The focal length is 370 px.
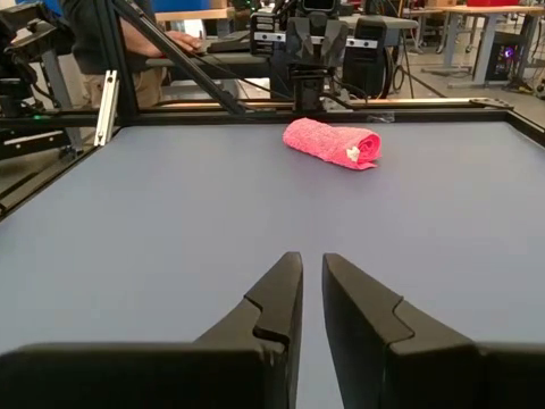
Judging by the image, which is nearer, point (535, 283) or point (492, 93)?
point (535, 283)

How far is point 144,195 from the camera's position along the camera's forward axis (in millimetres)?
502

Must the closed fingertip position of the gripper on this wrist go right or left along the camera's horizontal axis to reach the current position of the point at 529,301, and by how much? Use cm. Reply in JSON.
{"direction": "right", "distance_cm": 19.9}

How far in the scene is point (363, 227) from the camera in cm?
40.7

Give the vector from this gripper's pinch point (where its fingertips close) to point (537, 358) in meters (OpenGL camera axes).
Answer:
(0.014, 0.004, 0.075)

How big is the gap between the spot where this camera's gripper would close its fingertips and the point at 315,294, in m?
0.216

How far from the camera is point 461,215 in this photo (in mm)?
419

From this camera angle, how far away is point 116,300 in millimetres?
321

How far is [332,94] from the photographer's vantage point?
2.555 feet

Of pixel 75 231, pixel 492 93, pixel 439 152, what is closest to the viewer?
pixel 75 231

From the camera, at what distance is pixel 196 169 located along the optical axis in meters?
0.575

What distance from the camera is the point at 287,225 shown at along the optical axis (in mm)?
419

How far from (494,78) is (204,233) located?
4.638 m

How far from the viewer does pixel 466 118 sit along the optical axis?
2.447 feet

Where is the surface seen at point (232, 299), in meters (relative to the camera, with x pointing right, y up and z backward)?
(-0.035, -0.082, -0.316)

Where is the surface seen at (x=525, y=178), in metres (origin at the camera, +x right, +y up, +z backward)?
(0.344, 0.035, -0.493)

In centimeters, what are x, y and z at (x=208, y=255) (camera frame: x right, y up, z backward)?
(-6.6, -5.2, -37.5)

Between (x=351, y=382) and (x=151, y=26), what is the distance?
2.502ft

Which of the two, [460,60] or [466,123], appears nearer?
[466,123]

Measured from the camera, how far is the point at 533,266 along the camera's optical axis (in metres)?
0.335

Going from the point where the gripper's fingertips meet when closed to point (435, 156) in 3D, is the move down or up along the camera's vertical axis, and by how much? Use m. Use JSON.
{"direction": "up", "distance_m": 0.096}

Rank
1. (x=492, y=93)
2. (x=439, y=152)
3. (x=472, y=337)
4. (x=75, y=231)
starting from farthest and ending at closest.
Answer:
(x=492, y=93)
(x=439, y=152)
(x=75, y=231)
(x=472, y=337)

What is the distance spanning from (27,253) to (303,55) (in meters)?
0.443

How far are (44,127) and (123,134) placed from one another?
0.507 feet

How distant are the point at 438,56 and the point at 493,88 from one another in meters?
0.866

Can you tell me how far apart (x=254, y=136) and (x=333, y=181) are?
24.6 centimetres

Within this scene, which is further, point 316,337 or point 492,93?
point 492,93
